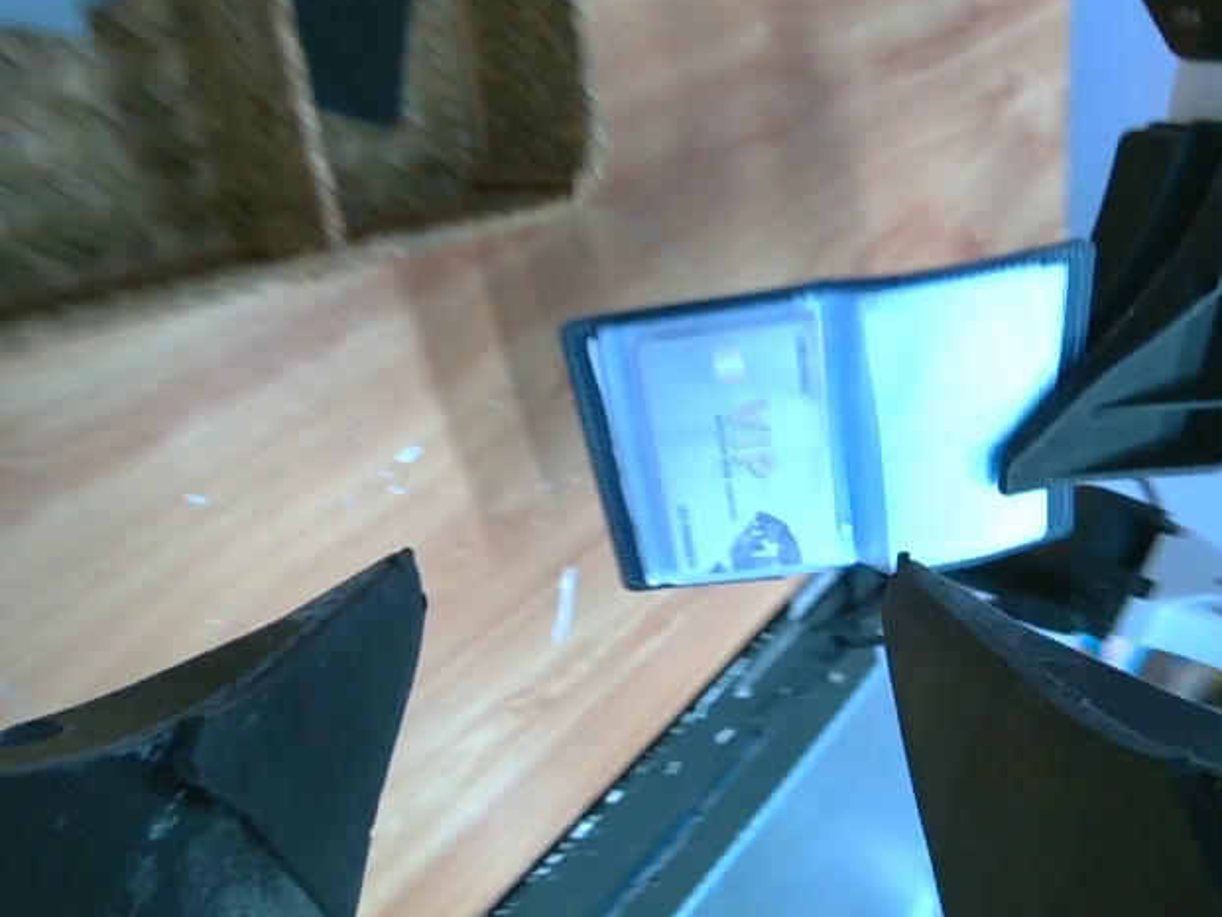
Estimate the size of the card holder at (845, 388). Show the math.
True size ≈ 13.7 cm
Edges: (592, 470), (1035, 401)
Apparent size = √((1035 - 592)² + (470 - 401)²) = 448 px
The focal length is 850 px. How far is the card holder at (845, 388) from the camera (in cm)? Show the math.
Distance from the camera = focal length × true size / apparent size = 850 × 13.7 / 448 = 26.0 cm
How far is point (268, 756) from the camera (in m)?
0.09
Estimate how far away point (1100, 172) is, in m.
0.68
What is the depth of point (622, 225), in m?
0.34
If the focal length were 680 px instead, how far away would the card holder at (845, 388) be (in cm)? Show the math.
Distance from the camera = focal length × true size / apparent size = 680 × 13.7 / 448 = 20.8 cm
